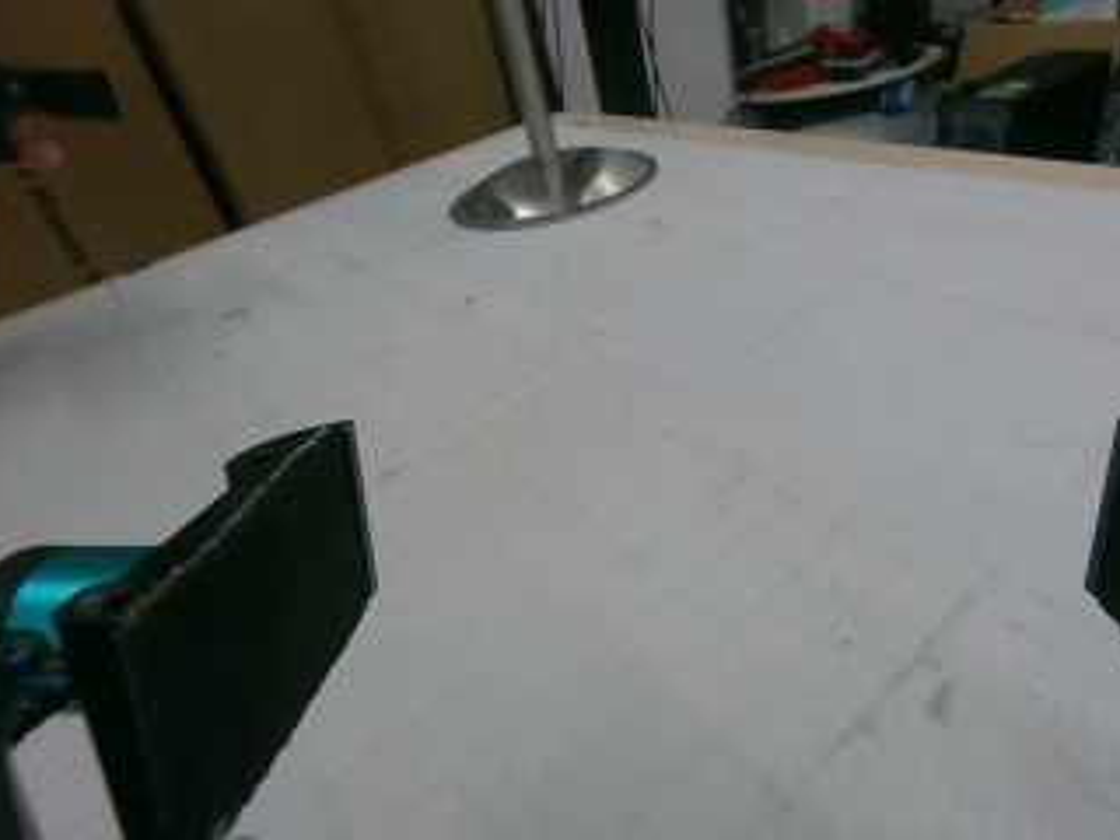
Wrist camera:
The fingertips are 83 millimeters off the table.
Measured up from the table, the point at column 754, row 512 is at 0 millimeters.
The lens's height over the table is 151 millimeters.
